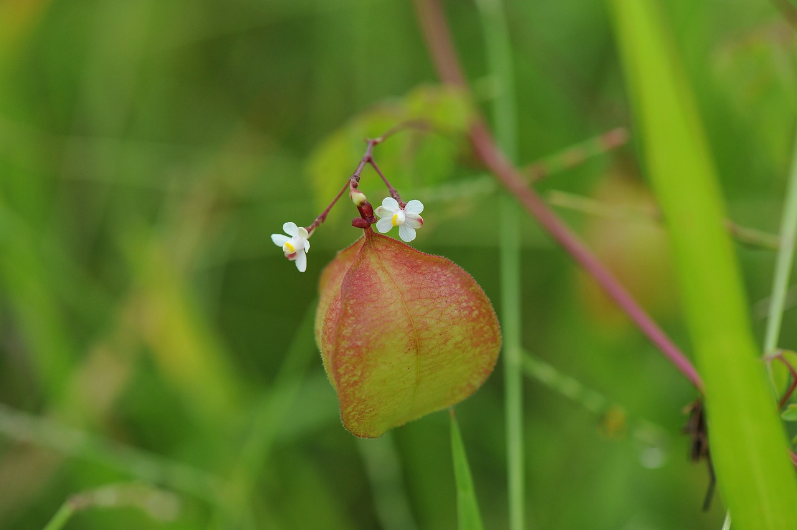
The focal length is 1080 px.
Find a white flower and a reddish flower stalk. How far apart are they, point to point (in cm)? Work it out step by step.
White flower: at (294, 244), depth ~ 17.0 cm
Reddish flower stalk: at (355, 182), depth ~ 16.6 cm
Gap across the image ~ 1.4 cm
Depth gap = 17.0 - 16.6 = 0.4 cm
Total distance = sqrt(gap across the image**2 + depth gap**2) = sqrt(1.4**2 + 0.4**2) = 1.5 cm
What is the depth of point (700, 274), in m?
0.166
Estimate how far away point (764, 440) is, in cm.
16.2
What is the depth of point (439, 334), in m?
0.168
